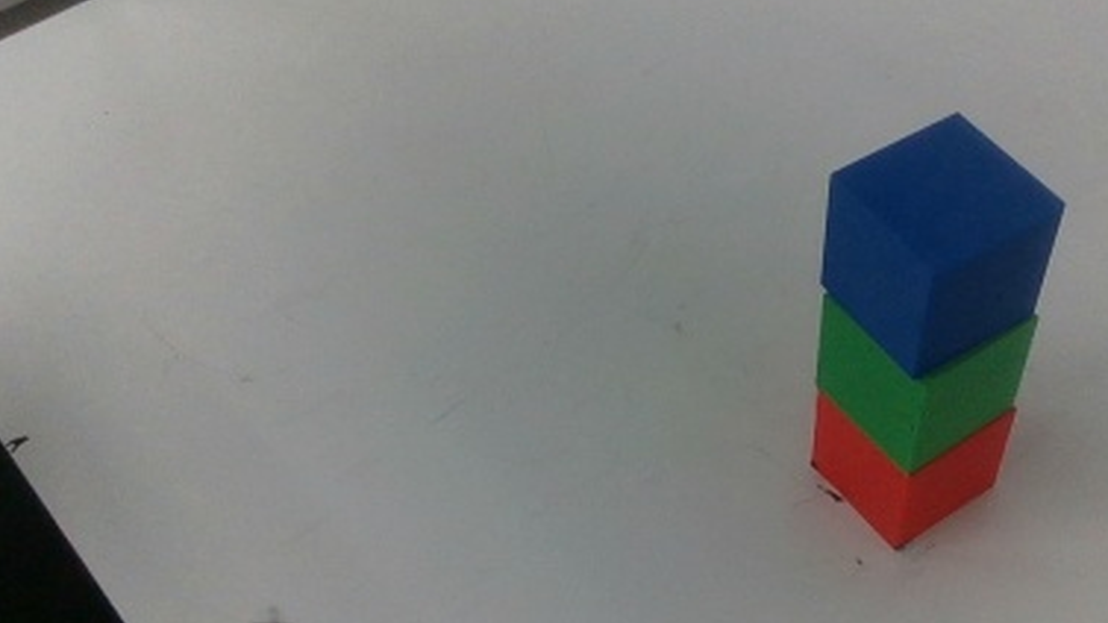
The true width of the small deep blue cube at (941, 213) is 72 mm.
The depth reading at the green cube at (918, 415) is 424 mm.
